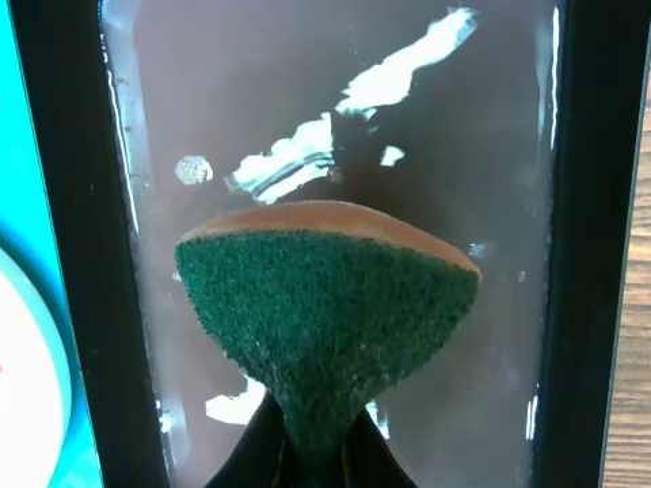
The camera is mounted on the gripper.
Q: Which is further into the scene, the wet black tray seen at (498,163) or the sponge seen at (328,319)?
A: the wet black tray
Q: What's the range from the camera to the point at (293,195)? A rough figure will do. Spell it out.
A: eighteen centimetres
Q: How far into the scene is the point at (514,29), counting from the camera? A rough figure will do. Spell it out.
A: sixteen centimetres
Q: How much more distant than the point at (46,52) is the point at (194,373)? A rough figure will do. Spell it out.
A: six centimetres
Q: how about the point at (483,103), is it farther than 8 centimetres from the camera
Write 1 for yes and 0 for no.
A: 1
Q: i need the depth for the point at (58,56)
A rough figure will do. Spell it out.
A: fifteen centimetres
